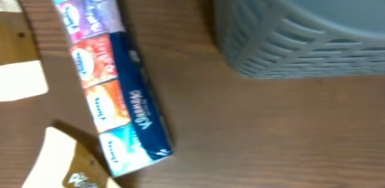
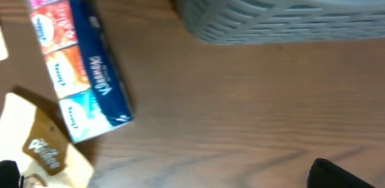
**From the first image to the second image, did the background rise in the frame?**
yes

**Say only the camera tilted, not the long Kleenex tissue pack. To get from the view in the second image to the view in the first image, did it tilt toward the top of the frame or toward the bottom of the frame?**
toward the top of the frame

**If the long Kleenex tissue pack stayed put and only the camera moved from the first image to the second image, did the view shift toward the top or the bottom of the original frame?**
the bottom

